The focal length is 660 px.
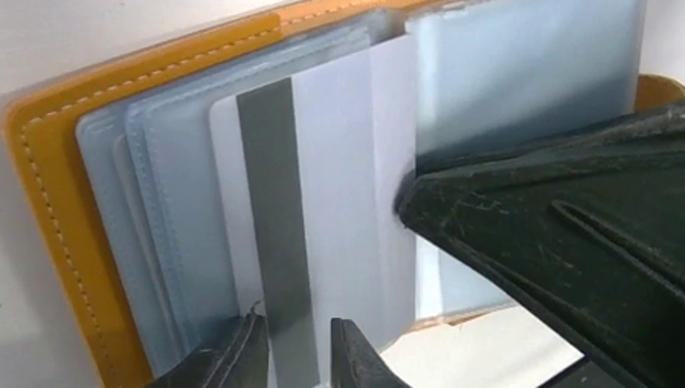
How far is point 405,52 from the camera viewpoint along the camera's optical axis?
0.150 m

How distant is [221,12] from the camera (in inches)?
5.13

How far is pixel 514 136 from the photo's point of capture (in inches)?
6.91

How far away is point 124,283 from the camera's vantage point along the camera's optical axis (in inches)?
5.14

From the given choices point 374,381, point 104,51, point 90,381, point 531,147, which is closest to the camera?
point 374,381

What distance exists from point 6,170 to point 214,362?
0.166ft

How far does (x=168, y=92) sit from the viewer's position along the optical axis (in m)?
0.123

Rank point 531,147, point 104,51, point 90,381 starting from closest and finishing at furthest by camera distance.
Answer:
point 104,51 → point 90,381 → point 531,147

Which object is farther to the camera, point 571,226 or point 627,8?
point 627,8

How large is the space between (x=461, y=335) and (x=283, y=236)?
0.106 metres

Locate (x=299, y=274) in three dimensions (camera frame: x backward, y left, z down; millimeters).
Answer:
(-153, 10, 19)

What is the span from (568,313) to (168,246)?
0.093 meters

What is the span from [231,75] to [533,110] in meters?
0.084

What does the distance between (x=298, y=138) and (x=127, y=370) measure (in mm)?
63

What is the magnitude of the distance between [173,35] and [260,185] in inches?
1.33

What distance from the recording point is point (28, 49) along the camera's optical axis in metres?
0.111

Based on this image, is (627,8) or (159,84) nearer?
(159,84)

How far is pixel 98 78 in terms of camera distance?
11.8cm

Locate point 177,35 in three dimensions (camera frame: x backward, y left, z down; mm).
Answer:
(-126, 31, -29)

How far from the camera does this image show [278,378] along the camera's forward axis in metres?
0.161

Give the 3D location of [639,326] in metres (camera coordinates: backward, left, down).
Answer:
(-0.151, -0.068, 0.030)

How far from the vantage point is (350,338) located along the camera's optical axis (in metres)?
0.122

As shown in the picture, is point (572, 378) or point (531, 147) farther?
point (572, 378)
